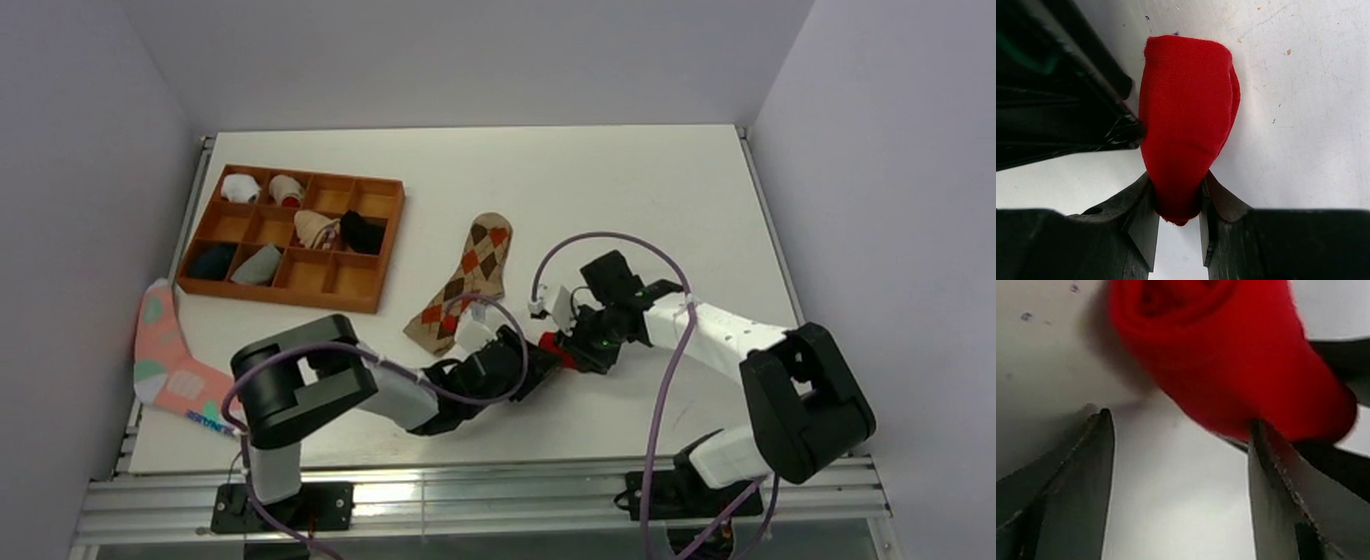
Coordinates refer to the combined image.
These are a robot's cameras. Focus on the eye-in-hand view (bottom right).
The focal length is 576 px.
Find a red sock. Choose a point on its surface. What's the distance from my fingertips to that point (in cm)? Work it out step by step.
Where the fingertips would meet: at (1179, 428), depth ≈ 14.9 cm
Red sock: at (1212, 320), depth ≈ 12.1 cm
Ahead = object depth - fingertip depth = 12.1 - 14.9 = -2.8 cm
Right of the fingertips ≈ 0.8 cm
Down from the fingertips ≈ -2.6 cm
Distance = sqrt(ahead^2 + right^2 + down^2) = sqrt((-2.8)^2 + 0.8^2 + (-2.6)^2) = 3.9 cm
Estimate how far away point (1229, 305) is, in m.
0.12
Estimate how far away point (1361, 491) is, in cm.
14.6
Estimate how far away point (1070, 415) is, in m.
0.14
